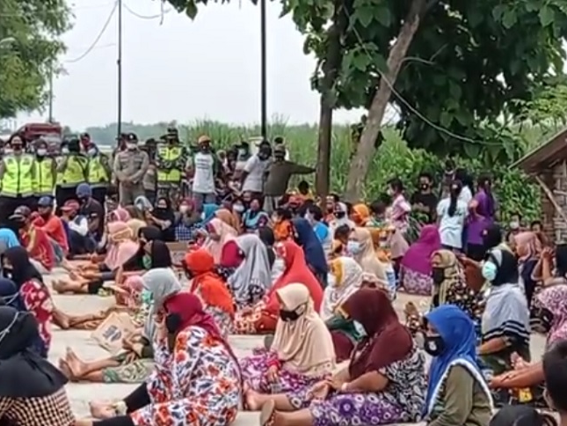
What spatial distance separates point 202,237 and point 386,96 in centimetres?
337

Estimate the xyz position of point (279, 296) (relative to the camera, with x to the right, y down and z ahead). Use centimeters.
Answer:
(-2, 55, 824)

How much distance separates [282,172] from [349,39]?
231cm

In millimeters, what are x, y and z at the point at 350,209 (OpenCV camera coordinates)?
(822, -38, 15322)

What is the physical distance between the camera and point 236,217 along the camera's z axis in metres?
15.9

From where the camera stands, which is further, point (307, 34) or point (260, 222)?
point (307, 34)

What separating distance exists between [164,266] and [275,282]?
5.01 ft

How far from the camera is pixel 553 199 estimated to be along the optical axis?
1248 centimetres

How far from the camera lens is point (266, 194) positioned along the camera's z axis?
59.2 feet

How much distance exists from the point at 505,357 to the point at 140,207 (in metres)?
10.0

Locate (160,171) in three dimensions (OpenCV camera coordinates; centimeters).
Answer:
(-192, -65, 1939)

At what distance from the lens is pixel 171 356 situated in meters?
7.18

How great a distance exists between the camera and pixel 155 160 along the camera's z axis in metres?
19.5

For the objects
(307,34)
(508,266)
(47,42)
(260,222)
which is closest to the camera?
(508,266)

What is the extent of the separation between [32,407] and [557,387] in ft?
9.36

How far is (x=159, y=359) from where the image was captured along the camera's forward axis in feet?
24.5

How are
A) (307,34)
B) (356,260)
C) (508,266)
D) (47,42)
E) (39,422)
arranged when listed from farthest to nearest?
(47,42) > (307,34) > (356,260) > (508,266) > (39,422)

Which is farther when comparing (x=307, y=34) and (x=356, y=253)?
(x=307, y=34)

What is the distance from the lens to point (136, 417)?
692 centimetres

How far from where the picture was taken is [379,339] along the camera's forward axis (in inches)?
292

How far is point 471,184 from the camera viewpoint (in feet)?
51.1

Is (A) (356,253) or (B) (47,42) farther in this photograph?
(B) (47,42)

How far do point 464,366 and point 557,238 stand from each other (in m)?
6.42
